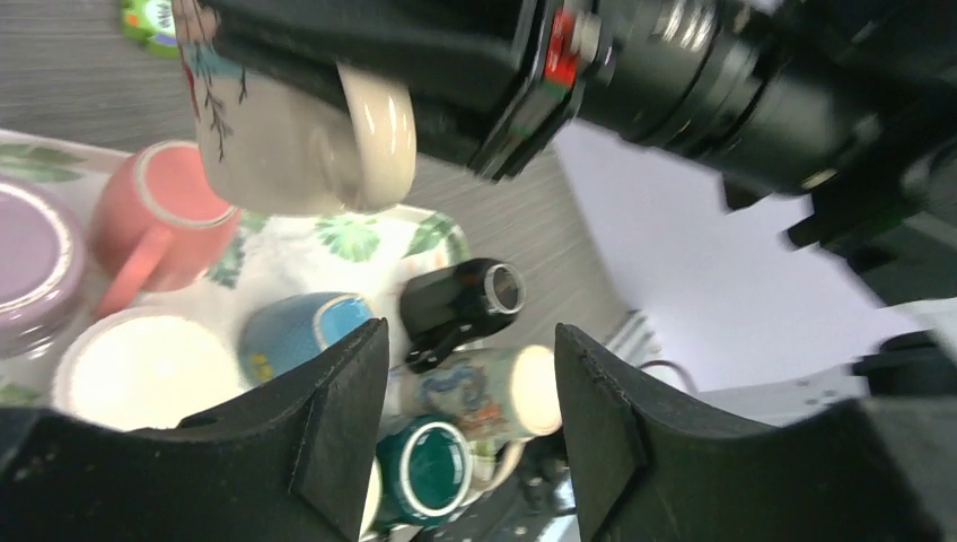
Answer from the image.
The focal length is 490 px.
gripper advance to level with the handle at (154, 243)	4.4 inches
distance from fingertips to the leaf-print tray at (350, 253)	13.7 inches
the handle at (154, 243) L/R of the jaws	Left
